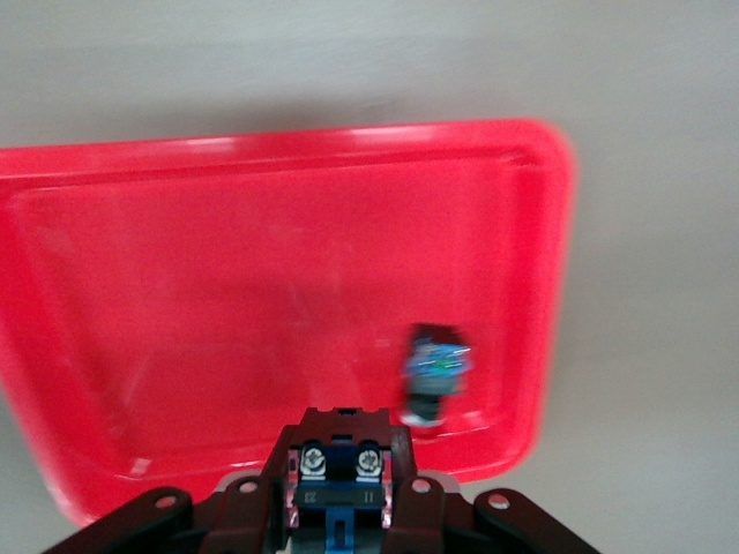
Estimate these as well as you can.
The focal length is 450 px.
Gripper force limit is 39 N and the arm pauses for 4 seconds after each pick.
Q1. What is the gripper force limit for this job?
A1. The gripper force limit is 39 N.

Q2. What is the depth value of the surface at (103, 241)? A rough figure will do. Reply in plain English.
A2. I'd say 253 mm.

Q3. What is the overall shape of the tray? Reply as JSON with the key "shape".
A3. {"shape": "rectangle with rounded corners"}

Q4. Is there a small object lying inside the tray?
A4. Yes, a small blurry object is lying inside the tray.

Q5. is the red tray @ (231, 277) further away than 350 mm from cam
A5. no

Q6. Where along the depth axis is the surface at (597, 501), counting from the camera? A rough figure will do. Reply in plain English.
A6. Estimated at 425 mm.

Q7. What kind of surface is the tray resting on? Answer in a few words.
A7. A plain grey surface.

